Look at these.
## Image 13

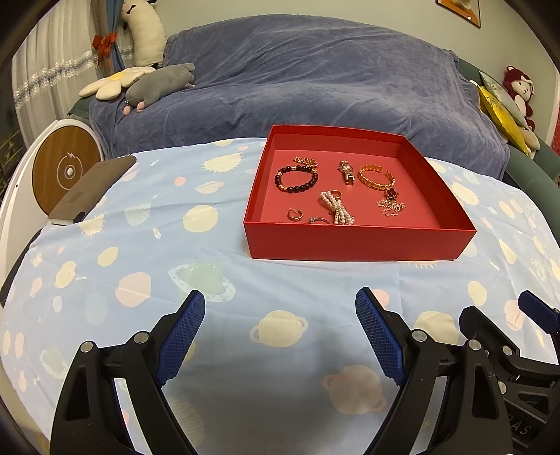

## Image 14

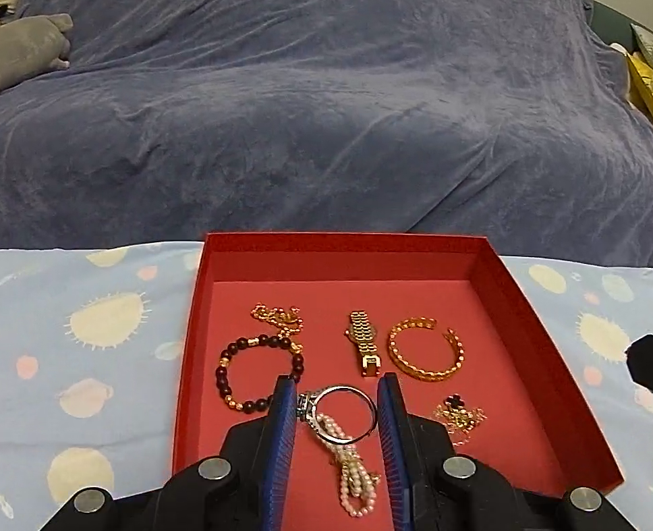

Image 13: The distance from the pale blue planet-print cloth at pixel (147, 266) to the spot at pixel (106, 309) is 7.0 cm.
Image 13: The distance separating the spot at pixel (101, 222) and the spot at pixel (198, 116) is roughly 66.8 cm.
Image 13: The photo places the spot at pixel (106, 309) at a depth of 16.1 cm.
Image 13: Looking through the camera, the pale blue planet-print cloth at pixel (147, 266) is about 20.1 cm away.
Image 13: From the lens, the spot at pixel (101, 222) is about 24.9 cm away.
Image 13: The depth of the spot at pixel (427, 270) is 19.0 cm.
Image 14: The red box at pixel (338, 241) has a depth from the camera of 33.5 cm.
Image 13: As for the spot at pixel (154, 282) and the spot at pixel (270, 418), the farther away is the spot at pixel (154, 282).
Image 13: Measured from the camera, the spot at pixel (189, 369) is 13.5 cm away.
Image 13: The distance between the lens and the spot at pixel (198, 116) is 73.4 cm.
